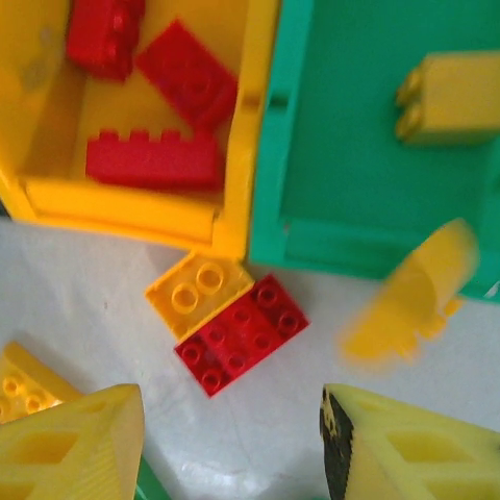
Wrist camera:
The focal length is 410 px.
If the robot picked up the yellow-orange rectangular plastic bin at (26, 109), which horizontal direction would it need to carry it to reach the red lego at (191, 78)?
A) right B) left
A) right
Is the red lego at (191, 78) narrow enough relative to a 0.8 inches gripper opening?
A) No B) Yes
A) No
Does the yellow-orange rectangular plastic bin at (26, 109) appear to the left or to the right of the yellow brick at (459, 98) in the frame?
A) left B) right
A) left
